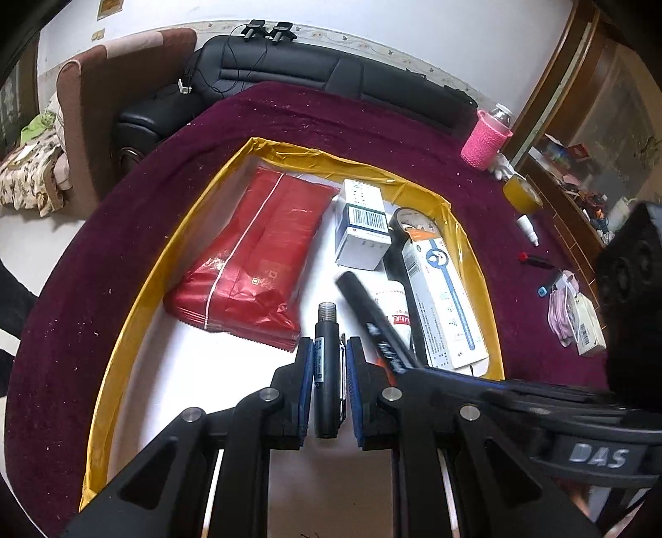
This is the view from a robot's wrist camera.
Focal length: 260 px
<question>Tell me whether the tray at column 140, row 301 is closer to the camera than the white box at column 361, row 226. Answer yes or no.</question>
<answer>Yes.</answer>
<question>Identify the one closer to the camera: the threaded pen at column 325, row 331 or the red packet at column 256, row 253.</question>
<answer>The threaded pen.</answer>
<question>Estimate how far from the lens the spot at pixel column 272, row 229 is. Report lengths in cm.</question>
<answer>17.2 cm.</answer>
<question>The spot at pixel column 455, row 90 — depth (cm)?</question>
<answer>118.4 cm.</answer>
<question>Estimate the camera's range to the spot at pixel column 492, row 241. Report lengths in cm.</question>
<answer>32.1 cm.</answer>
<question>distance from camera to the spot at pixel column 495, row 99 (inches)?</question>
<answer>47.1 in.</answer>
